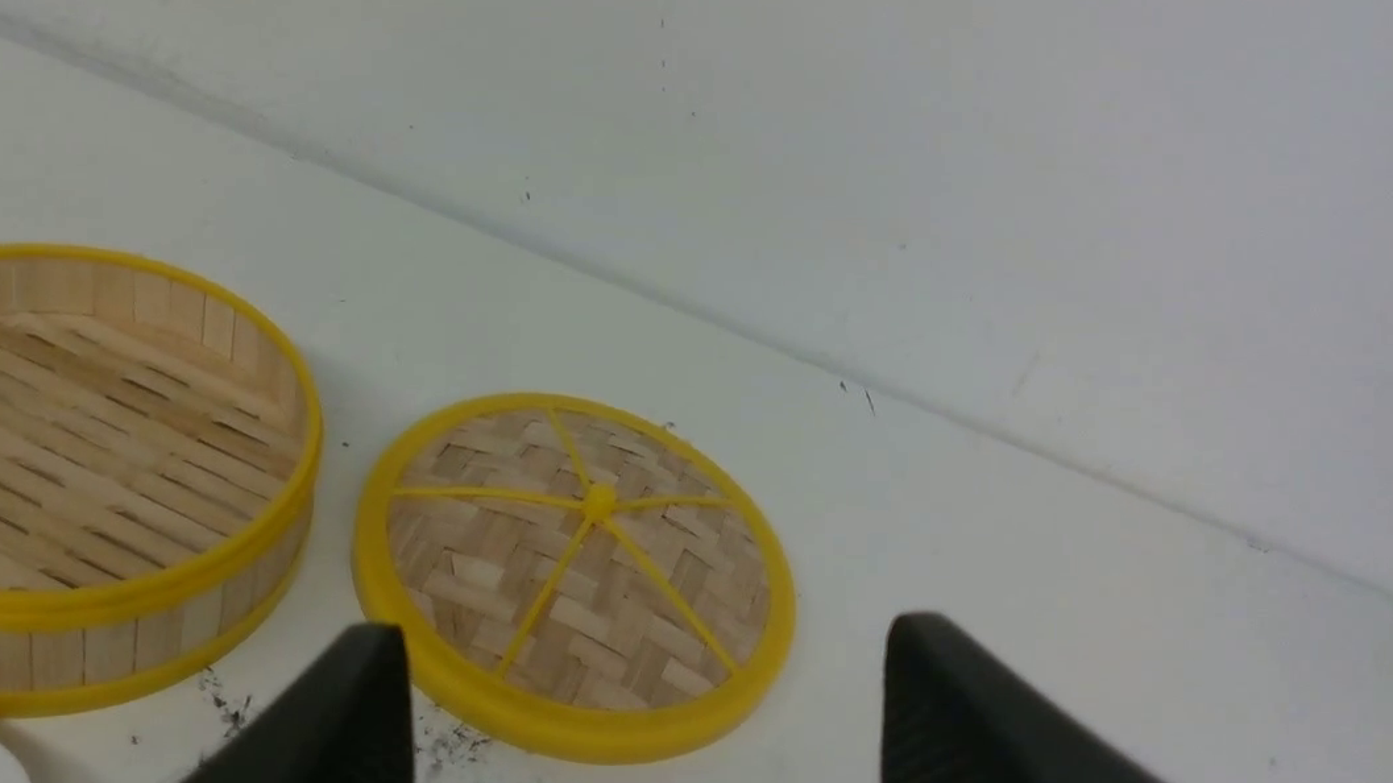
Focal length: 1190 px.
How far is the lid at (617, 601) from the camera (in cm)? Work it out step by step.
True size ≈ 21.2 cm
Edges: (370, 478), (772, 679)
Size in the image = √((772 − 370)² + (679 − 478)²) = 449 px
Distance from the camera = focal length × true size / size in the image = 1190 × 21.2 / 449 = 56.2 cm
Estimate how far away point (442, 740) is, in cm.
50.1
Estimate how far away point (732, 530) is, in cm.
61.1
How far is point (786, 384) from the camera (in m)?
0.769
